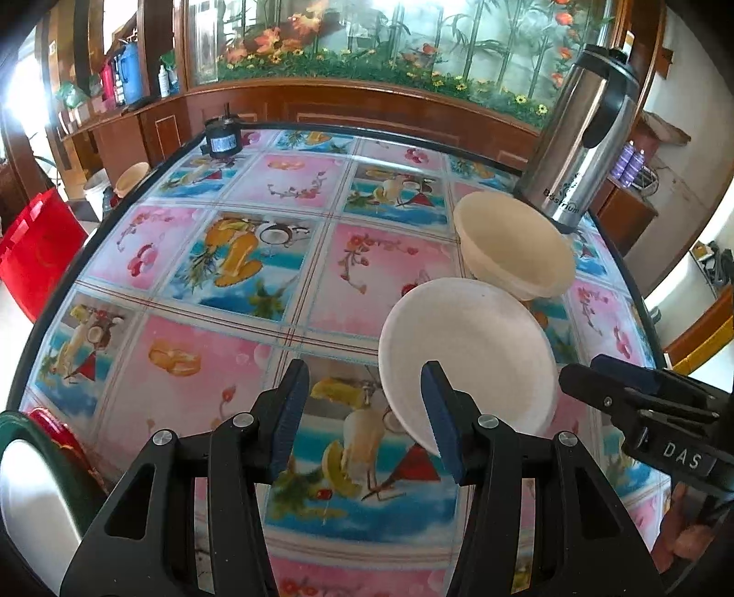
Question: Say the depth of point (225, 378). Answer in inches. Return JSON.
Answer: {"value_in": 7.1}

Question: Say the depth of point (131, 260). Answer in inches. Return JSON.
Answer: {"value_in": 9.1}

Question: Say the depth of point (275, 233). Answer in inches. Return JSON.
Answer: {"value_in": 10.7}

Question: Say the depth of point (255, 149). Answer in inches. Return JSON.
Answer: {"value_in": 15.2}

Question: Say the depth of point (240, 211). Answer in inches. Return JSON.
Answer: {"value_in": 11.3}

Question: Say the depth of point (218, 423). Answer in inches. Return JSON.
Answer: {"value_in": 6.4}

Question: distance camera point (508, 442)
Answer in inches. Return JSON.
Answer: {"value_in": 2.6}

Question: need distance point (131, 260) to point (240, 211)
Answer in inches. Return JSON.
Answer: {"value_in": 5.5}

